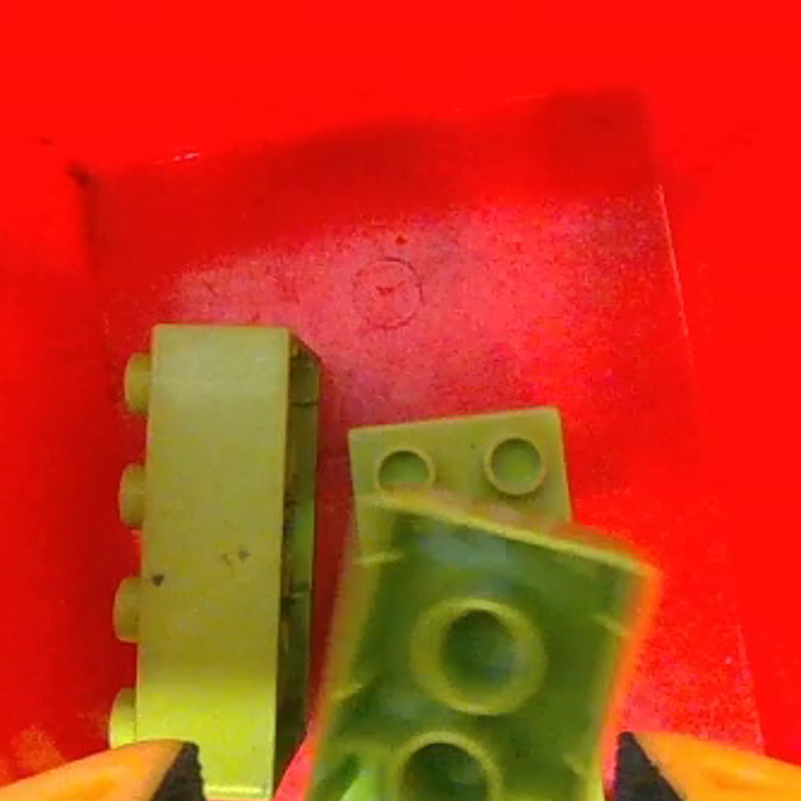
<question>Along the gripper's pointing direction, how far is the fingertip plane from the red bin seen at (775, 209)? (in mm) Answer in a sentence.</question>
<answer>The fingertips would draw even with the red bin seen at (775, 209) after a forward move of 48 millimetres.</answer>
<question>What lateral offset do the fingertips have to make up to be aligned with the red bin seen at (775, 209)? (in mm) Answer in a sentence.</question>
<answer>The lateral offset of the red bin seen at (775, 209) from the gripper fingertips is 47 millimetres to the right.</answer>
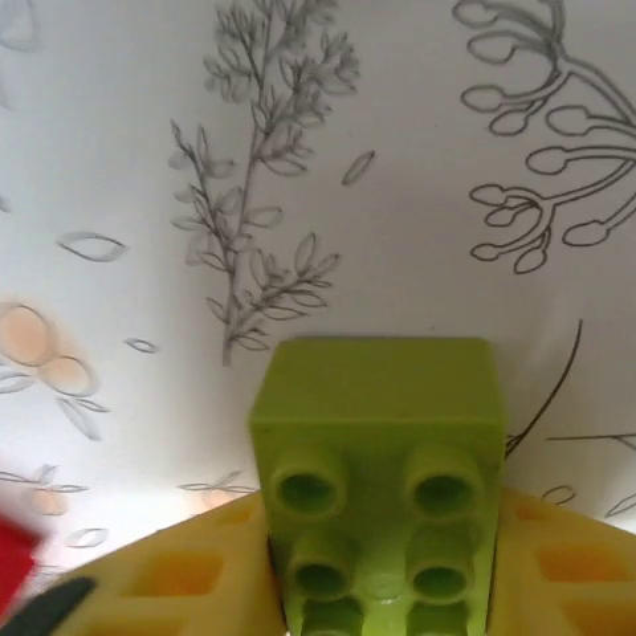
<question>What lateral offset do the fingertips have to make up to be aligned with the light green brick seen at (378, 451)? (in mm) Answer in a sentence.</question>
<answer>The lateral offset of the light green brick seen at (378, 451) from the gripper fingertips is 1 millimetre to the left.</answer>
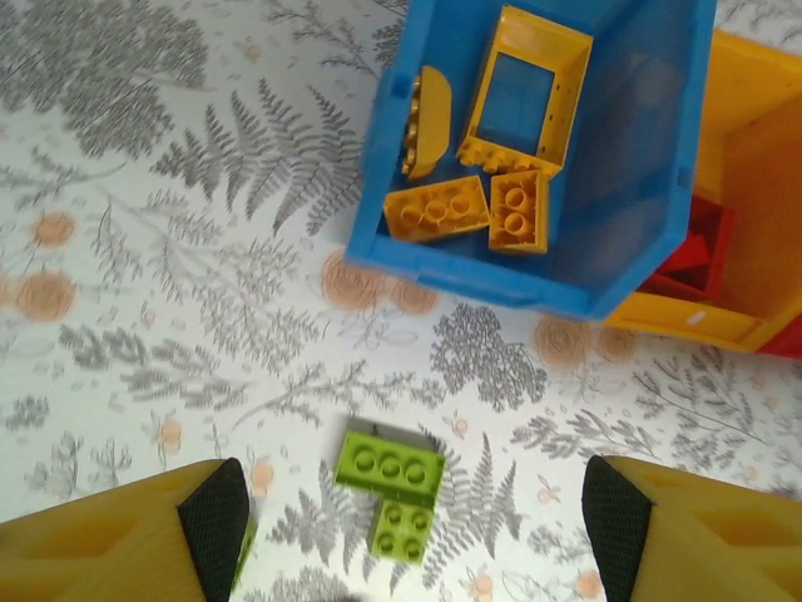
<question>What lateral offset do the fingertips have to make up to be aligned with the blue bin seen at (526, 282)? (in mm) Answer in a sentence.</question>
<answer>The lateral offset of the blue bin from the gripper fingertips is 65 millimetres to the right.</answer>
